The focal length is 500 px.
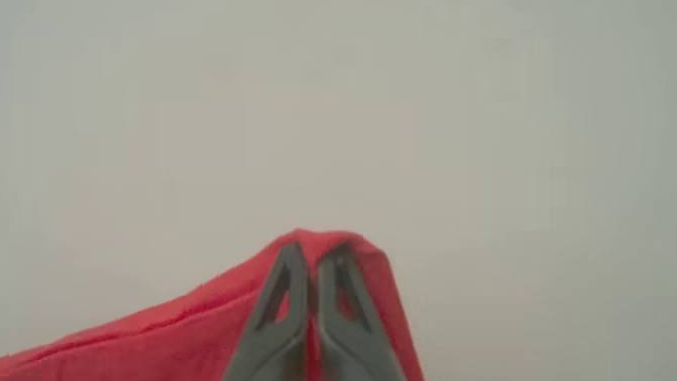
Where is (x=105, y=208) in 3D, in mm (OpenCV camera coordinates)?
(-144, 11, 302)

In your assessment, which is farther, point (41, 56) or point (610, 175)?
point (41, 56)

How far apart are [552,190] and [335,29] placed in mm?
150

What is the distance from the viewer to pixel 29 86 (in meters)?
0.320

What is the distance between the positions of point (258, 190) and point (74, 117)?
0.425ft

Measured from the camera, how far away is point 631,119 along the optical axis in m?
0.268

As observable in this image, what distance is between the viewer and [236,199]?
289mm

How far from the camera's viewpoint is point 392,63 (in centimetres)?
28.4

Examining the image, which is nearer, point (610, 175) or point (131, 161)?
point (610, 175)

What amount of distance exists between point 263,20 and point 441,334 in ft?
0.686

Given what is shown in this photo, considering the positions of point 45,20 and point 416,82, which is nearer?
point 416,82

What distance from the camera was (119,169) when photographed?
303 millimetres

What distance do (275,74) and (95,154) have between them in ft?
0.406

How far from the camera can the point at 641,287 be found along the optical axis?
0.273 m

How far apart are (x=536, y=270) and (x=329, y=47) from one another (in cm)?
17.2

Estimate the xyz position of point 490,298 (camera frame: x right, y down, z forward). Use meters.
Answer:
(0.087, 0.061, 0.276)

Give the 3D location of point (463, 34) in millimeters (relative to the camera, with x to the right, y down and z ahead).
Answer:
(68, -84, 279)

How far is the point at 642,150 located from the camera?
0.268 m

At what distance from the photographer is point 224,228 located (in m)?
0.288

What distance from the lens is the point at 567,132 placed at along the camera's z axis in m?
0.271

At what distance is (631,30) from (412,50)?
0.371 ft
